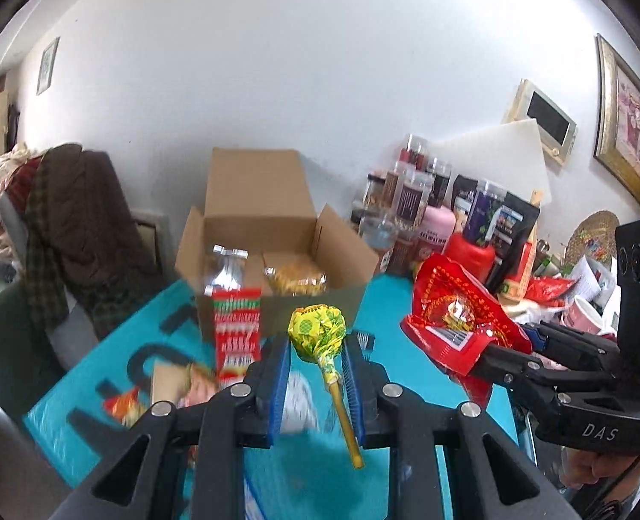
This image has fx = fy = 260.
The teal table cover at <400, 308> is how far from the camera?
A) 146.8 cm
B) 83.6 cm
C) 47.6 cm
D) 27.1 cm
C) 47.6 cm
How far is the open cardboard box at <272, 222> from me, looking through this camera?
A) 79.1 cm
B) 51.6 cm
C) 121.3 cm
B) 51.6 cm
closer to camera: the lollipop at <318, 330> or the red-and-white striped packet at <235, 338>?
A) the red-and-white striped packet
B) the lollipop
B) the lollipop
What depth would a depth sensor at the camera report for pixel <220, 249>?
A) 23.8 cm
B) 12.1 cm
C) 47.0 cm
C) 47.0 cm
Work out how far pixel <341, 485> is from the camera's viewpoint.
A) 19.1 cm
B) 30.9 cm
A) 19.1 cm
